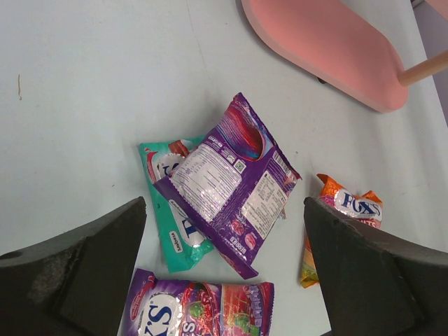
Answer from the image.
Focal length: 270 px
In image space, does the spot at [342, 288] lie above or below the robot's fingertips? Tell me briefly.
The spot at [342, 288] appears below the robot's fingertips in the image.
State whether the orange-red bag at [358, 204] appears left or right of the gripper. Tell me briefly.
Easy: right.
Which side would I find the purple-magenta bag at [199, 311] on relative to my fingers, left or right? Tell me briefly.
I'm going with left.
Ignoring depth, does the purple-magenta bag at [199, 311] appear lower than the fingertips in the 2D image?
Yes.
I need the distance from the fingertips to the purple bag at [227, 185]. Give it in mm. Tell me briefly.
approx 120mm
